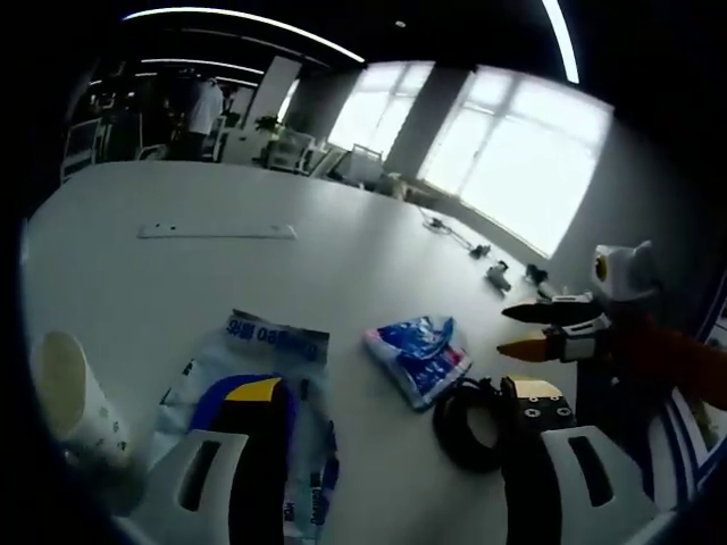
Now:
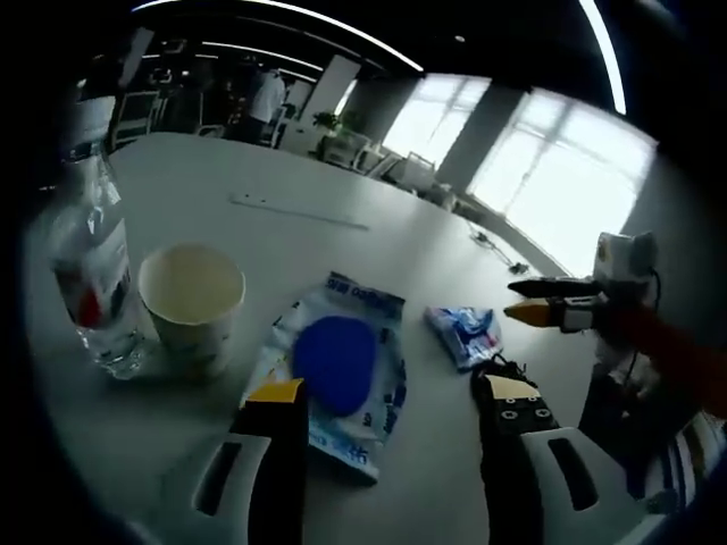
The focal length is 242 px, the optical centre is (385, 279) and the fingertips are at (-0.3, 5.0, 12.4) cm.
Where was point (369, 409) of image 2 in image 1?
[291, 497]
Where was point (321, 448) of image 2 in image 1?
out of view
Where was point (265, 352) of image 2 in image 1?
[158, 440]
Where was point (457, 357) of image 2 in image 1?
[409, 395]
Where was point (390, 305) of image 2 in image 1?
[309, 346]
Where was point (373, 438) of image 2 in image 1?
[298, 536]
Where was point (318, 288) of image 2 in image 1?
[217, 337]
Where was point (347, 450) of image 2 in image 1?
out of view
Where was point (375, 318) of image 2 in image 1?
[291, 367]
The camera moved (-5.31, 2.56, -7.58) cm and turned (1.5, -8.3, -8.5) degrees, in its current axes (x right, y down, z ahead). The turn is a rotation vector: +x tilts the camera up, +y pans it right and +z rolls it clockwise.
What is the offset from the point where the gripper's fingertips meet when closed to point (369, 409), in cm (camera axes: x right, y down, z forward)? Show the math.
Same point in image 1: (291, 497)
Lens distortion: too large to triangulate
Estimated depth ≈ 18.1 cm
Right of the camera ≈ -1.3 cm
Down from the camera ≈ 10.9 cm
Offset = (right, down, depth) - fingertips = (-1.3, 10.9, 18.1) - (-0.3, 5.0, 12.4) = (-1.0, 5.9, 5.7) cm
Is that point where the fingertips would close? no
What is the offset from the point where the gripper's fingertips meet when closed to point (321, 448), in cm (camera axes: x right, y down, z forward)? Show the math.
Same point in image 1: out of view, so can't triangulate
Estimated depth ≈ 12.0 cm
Right of the camera ≈ -4.0 cm
Down from the camera ≈ 10.6 cm
Offset = (right, down, depth) - fingertips = (-4.0, 10.6, 12.0) - (-0.3, 5.0, 12.4) = (-3.7, 5.6, -0.4) cm
Is that point where the fingertips would close? no
